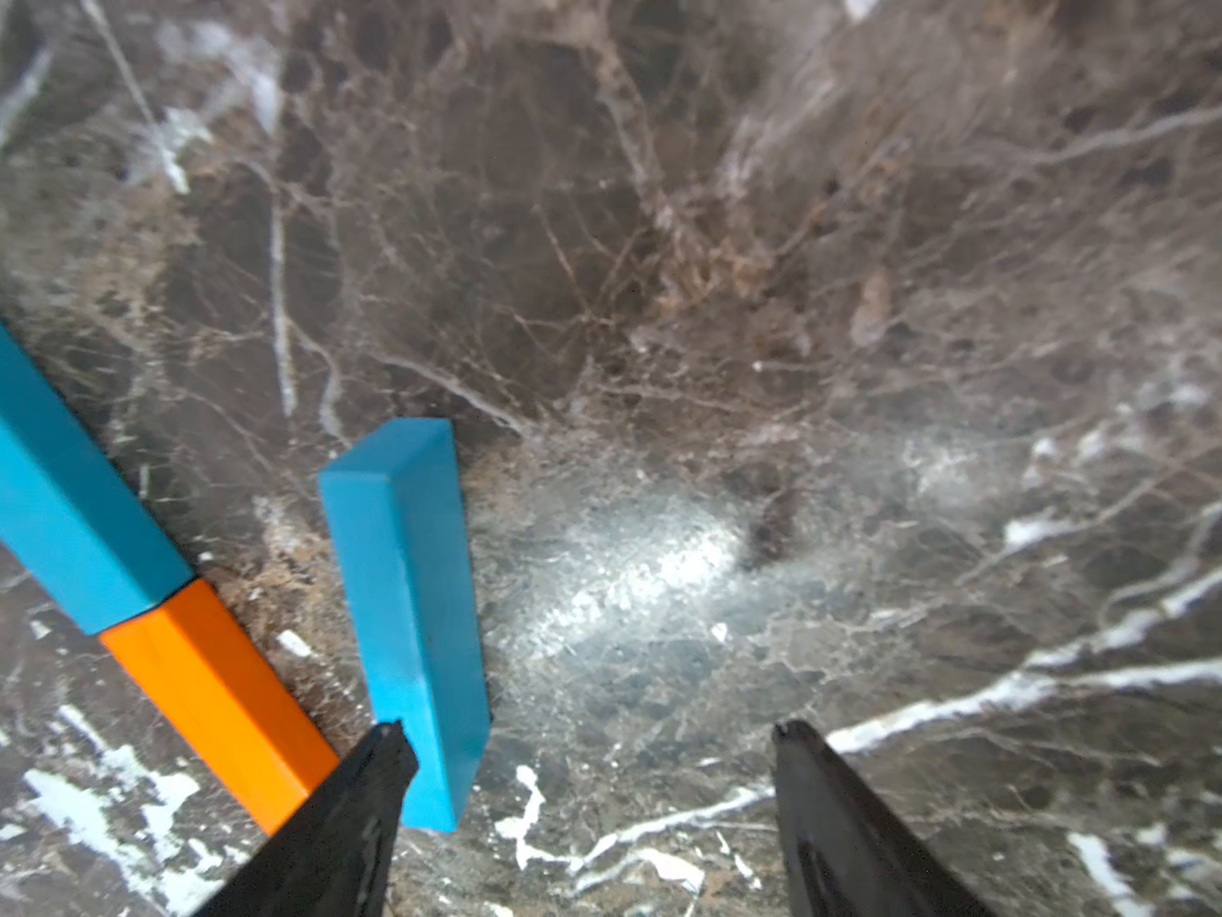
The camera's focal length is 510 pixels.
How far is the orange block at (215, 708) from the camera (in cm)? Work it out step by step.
Actual span: about 3.1 cm
Edges: (183, 736), (267, 664)
Span in pixels = sqrt((267 - 183)^2 + (736 - 664)^2) = 111 px
Distance from the camera = focal length * actual span / span in pixels = 510 * 3.1 / 111 = 14.2 cm
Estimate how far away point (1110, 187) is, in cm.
8.3
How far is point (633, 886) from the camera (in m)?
0.170
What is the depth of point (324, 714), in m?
0.162
